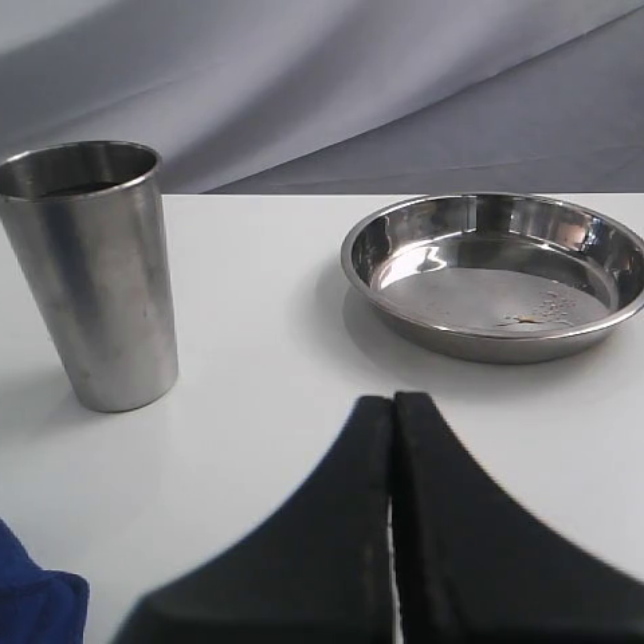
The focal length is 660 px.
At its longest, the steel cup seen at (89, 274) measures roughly 155 millimeters.
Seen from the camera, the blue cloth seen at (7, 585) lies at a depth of 265 millimeters.
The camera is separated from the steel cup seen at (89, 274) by 335 millimeters.
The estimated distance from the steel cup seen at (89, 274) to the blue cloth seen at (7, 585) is 144 millimeters.
